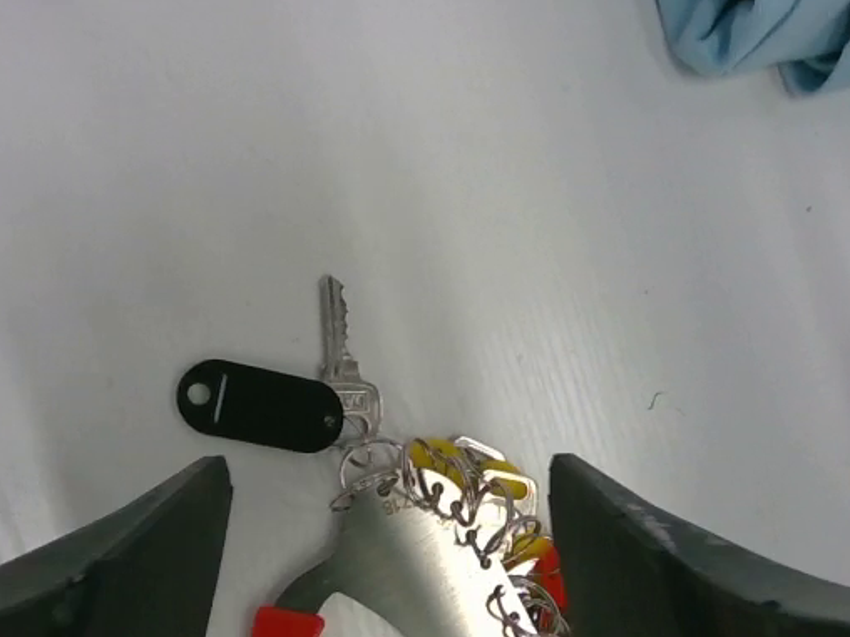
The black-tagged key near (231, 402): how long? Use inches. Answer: 1.9 inches.
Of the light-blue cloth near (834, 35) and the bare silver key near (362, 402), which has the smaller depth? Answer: The bare silver key.
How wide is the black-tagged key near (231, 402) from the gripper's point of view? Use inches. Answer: 0.8 inches.
